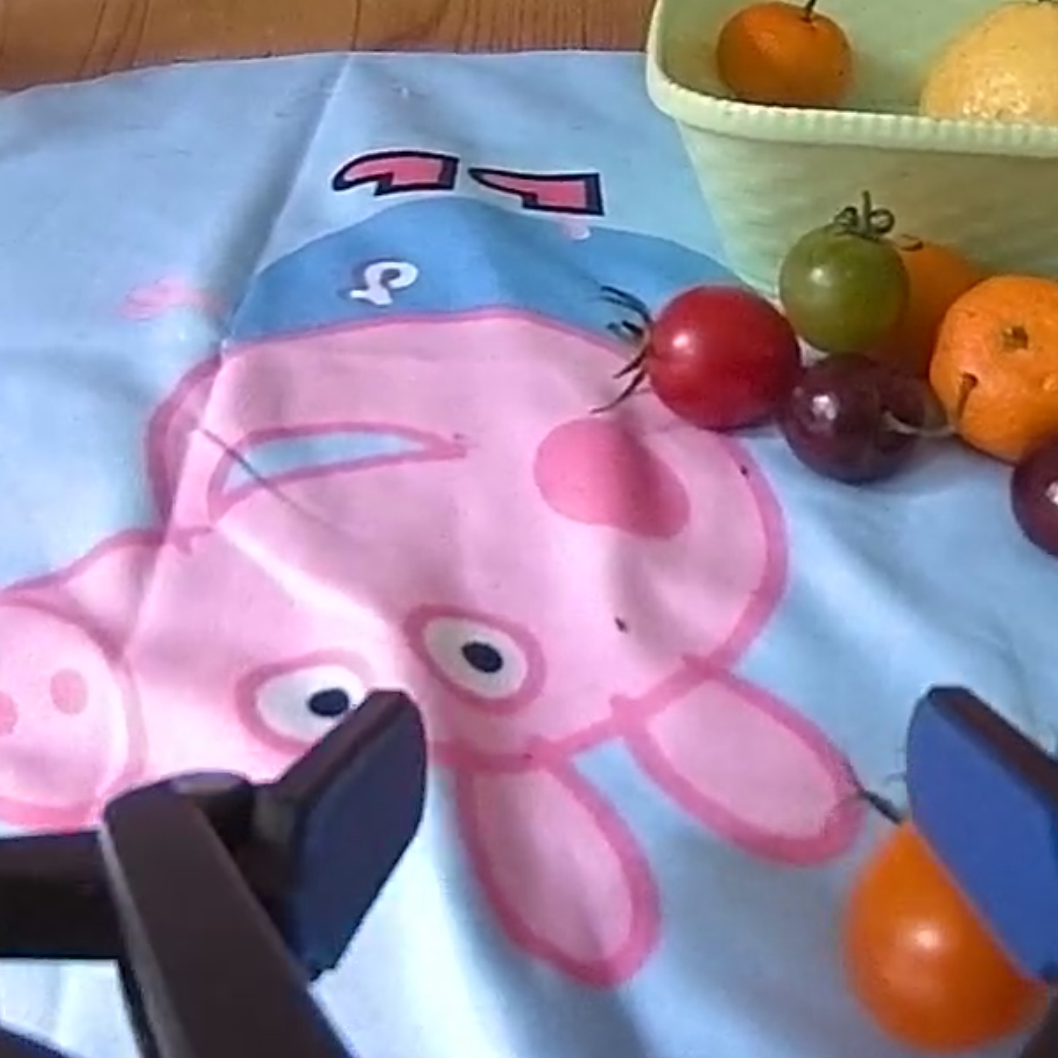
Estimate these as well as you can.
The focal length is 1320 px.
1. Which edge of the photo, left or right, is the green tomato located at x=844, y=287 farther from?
Left
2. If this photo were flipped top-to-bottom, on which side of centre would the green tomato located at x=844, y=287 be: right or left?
Right
